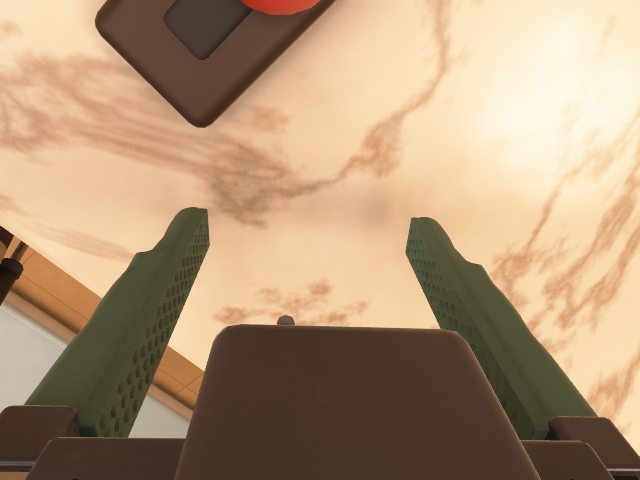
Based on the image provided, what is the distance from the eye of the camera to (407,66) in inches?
6.34

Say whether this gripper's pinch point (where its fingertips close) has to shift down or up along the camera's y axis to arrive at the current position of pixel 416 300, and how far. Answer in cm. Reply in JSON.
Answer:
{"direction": "down", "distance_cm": 3.5}

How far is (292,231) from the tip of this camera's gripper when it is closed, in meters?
0.024

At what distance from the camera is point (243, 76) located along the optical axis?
14.4 cm

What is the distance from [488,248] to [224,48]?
0.146 metres

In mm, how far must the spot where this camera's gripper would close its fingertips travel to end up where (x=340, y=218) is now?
25

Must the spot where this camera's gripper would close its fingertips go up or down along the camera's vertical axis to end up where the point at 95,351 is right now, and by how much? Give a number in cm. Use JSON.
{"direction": "down", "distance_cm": 2.7}

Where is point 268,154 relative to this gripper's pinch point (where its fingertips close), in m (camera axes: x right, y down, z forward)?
(-0.018, -0.033, 0.006)

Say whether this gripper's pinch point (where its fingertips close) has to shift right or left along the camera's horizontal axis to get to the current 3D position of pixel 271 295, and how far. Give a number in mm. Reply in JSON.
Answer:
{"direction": "left", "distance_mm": 20}

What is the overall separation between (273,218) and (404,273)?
0.070 meters

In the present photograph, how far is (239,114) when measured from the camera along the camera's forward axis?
16.6 cm

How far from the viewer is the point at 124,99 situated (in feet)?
0.532

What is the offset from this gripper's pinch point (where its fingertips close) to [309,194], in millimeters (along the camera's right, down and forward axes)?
(-1, -17, 15)

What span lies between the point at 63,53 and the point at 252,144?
7.6 centimetres

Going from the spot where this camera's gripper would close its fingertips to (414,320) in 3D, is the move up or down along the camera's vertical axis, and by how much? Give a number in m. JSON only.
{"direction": "down", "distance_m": 0.046}

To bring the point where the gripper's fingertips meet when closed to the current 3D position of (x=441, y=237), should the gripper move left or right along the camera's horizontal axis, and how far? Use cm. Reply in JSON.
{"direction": "right", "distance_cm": 4.8}

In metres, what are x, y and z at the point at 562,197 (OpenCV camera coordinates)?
(0.111, -0.019, 0.189)

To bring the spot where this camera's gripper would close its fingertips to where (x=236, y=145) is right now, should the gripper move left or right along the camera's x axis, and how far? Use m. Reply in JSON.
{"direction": "left", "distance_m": 0.031}

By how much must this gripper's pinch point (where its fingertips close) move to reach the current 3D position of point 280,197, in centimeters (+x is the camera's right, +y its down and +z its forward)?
(-1.3, -1.5, 1.5)

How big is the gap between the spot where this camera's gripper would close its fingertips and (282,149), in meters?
0.037
